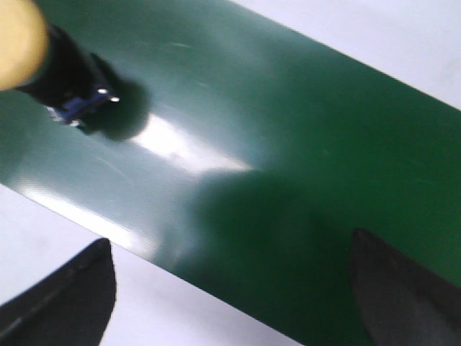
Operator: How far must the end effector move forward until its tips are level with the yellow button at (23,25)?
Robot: 2.1 cm ahead.
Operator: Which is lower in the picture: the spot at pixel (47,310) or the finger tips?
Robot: In the picture, the spot at pixel (47,310) appears lower than the finger tips.
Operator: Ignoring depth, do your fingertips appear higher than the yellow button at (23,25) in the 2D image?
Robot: No.
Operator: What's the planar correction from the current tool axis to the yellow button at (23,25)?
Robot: Move 6.7 cm to the left and 7.2 cm up.
